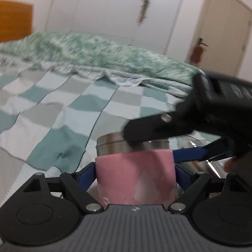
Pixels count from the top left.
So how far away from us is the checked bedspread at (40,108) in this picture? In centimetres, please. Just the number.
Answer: 31.7
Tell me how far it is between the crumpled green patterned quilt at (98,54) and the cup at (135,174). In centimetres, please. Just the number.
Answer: 73.8
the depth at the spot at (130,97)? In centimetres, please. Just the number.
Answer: 47.7
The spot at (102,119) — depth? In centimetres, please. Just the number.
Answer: 32.6
